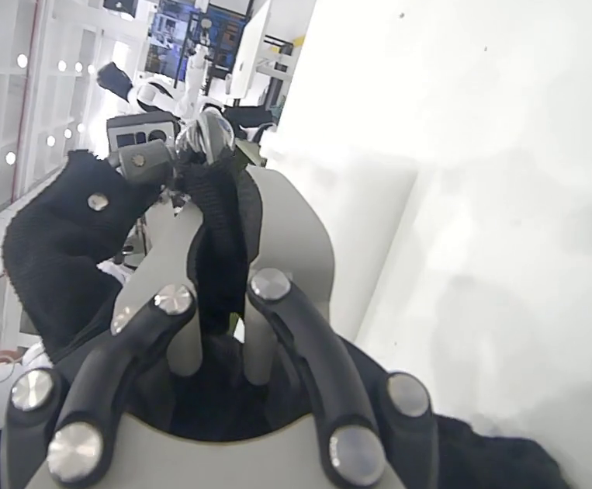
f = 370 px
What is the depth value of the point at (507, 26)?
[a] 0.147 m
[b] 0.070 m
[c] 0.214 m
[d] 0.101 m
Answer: c
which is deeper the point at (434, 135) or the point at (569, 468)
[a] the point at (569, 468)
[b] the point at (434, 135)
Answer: b
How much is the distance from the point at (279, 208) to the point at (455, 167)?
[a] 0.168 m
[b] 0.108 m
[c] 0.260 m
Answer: a
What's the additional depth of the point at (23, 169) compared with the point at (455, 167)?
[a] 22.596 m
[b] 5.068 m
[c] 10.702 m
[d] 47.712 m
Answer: b
